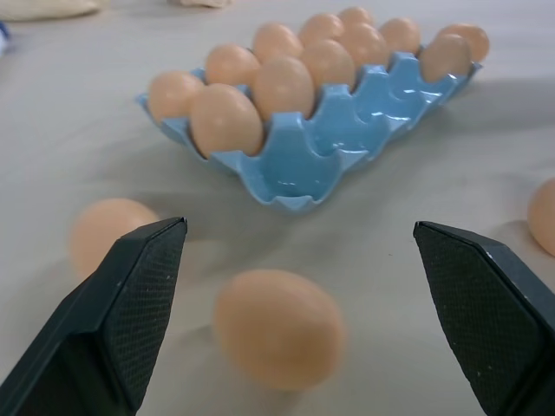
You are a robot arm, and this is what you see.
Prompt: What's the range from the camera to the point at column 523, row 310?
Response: roughly 0.061 m

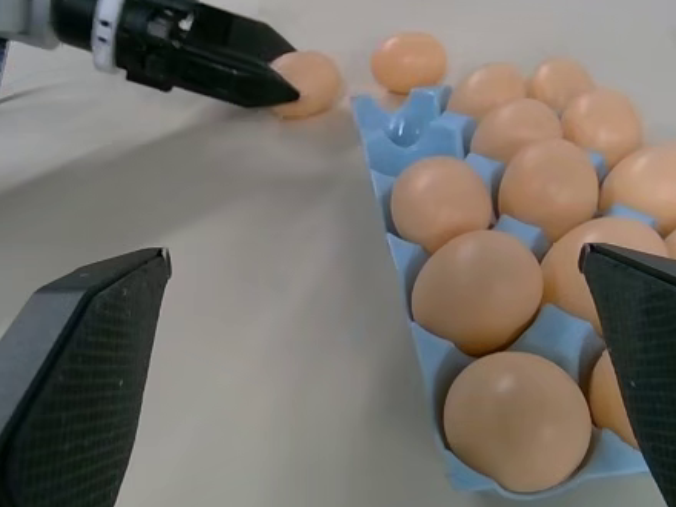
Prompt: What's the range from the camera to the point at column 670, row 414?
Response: roughly 0.079 m

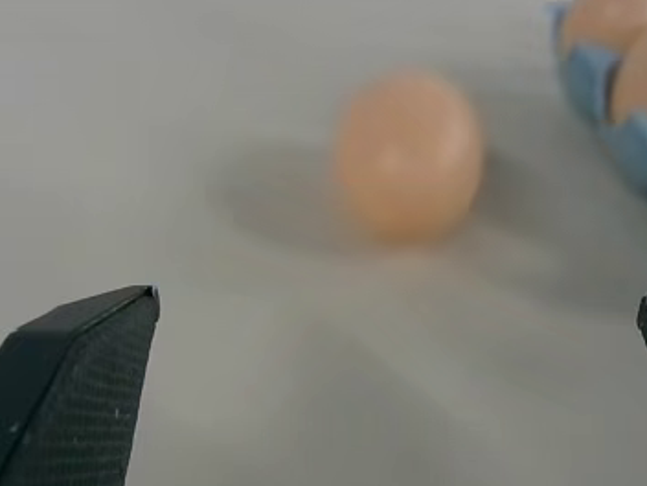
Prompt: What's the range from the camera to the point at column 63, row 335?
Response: roughly 0.076 m

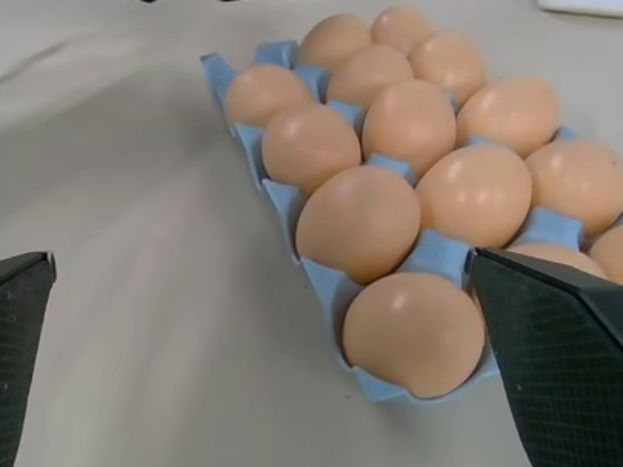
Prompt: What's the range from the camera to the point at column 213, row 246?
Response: roughly 0.262 m

